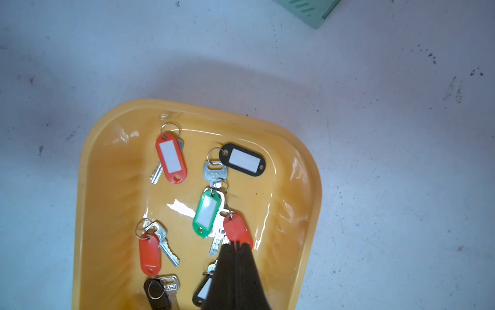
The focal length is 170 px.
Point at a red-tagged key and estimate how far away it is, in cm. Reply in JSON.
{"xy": [171, 156], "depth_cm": 17.4}
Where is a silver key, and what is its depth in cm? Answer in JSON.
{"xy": [160, 233], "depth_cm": 18.8}
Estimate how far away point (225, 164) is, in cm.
17.6
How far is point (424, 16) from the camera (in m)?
0.16
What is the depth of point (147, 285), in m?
0.19
